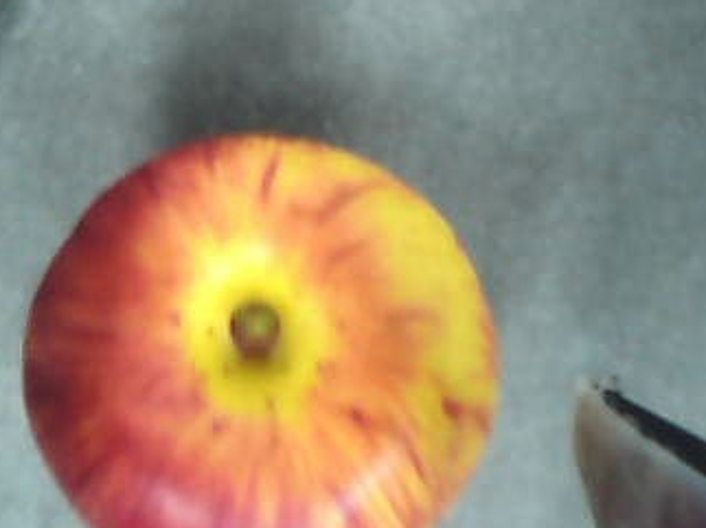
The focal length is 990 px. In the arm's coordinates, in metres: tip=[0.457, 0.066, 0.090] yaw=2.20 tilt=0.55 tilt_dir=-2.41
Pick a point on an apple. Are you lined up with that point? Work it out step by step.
Apple: at (259, 360)
Going straight down, the gripper lands at: (249, 408)
Offset right in the picture ≈ 0.001 m
Offset up in the picture ≈ 0.007 m
Picture right, in the arm's axes = (cos(yaw), sin(yaw)) = (cos(2.20), sin(2.20)) = (-0.589, 0.808)
Picture up, in the arm's axes = (-sin(yaw), cos(yaw)) = (-0.808, -0.589)
Move = offset right * picture right + offset up * picture up = 0.001 * (-0.589, 0.808) + 0.007 * (-0.808, -0.589) = (-0.006, -0.003) m
Goal = tip + move = (0.457, 0.066) + (-0.006, -0.003) = (0.451, 0.063) m
Distance to move = sqrt((-0.006)^2 + (-0.003)^2) = 0.007 m
Lined up (within 0.02 m)? 0.007 < 0.02, so yes
